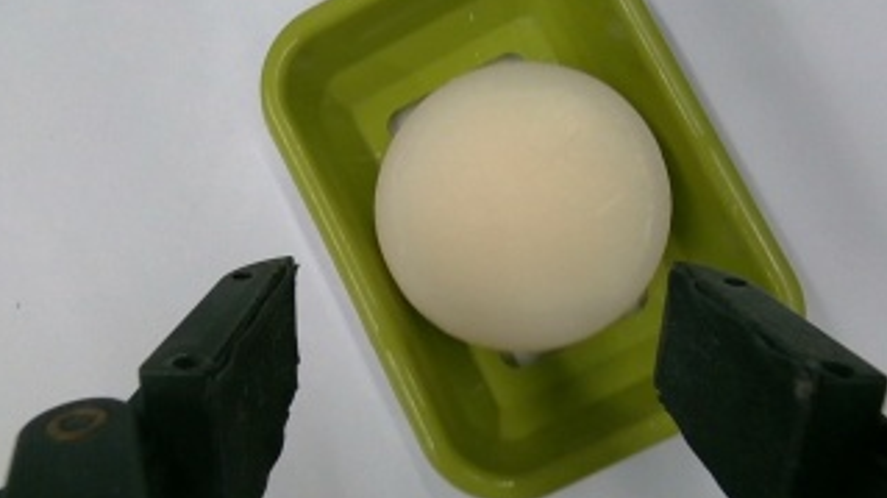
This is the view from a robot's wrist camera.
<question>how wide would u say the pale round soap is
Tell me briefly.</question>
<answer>For the pale round soap, the width is 63 mm.</answer>
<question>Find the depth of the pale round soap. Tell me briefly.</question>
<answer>The depth at the pale round soap is 128 mm.</answer>
